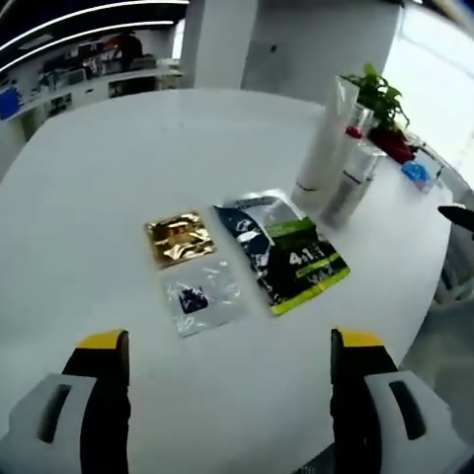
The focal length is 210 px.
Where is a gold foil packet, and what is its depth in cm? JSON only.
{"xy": [180, 237], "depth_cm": 22.3}
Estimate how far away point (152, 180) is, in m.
0.284
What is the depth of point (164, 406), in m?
0.118
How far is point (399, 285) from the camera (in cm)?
21.6
